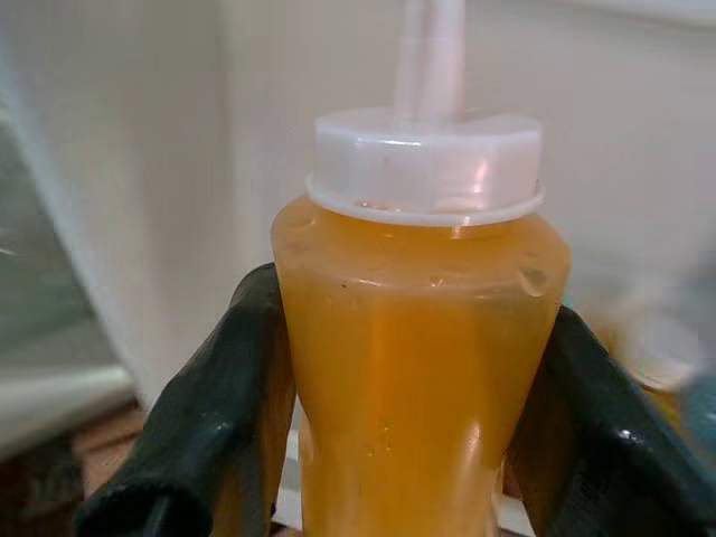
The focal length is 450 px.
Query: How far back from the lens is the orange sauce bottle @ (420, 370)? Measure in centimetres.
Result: 6.3 cm.
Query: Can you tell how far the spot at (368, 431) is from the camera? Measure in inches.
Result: 2.7 in.
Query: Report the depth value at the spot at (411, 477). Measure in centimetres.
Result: 7.1 cm.
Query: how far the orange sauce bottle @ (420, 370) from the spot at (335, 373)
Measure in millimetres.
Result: 13 mm.
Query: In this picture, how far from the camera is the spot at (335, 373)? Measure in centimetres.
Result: 6.7 cm.
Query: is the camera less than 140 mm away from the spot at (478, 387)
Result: Yep.
